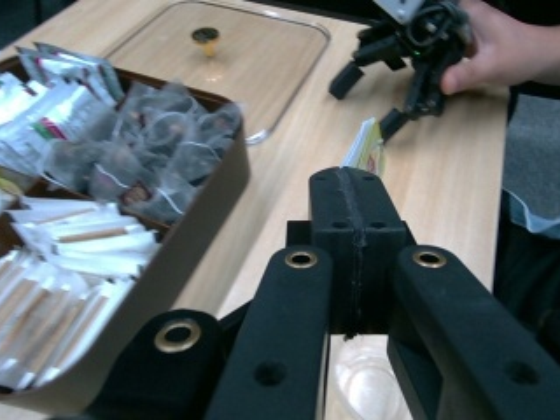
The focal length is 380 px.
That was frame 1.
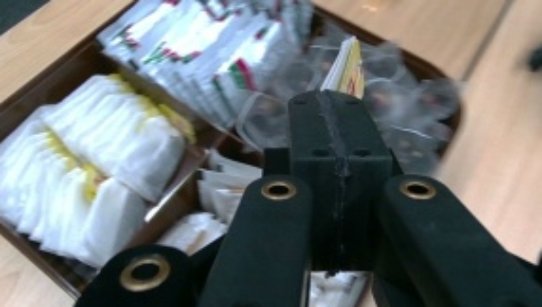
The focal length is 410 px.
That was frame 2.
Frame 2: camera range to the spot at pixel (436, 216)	69mm
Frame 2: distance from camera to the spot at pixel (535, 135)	332mm
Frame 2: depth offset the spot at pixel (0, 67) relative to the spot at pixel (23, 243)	127mm
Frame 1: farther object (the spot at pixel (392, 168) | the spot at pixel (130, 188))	The spot at pixel (392, 168)
